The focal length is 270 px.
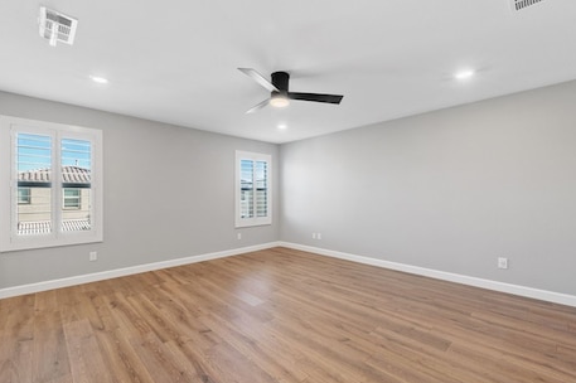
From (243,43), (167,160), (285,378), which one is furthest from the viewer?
(167,160)

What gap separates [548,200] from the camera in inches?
129

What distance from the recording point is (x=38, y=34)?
2103mm

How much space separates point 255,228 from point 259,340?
381cm

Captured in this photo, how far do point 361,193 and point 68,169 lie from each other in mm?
4626

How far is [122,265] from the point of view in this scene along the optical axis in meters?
4.10

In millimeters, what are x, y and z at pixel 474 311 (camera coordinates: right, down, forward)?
(2011, 1312, 2930)

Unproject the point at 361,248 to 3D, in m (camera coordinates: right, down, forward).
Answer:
(1.34, 1.08, 4.99)

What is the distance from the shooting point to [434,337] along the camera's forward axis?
240cm

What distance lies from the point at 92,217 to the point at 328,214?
4065mm

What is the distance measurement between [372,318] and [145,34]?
3307mm

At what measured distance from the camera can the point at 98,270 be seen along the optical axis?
12.7 feet

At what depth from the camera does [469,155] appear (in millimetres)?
3855

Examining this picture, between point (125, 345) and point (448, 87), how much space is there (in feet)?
14.1

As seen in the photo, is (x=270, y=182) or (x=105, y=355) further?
(x=270, y=182)

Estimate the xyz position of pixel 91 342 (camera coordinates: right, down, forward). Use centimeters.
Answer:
(-170, 130, 222)

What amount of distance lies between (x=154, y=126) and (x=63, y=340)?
130 inches

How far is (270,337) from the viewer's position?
2357 mm

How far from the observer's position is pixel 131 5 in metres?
1.81

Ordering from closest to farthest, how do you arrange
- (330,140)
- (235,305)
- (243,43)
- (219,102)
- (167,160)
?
(243,43) < (235,305) < (219,102) < (167,160) < (330,140)

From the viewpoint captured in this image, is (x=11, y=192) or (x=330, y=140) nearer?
(x=11, y=192)

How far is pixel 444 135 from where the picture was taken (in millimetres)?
4080

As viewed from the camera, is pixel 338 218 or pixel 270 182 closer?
pixel 338 218
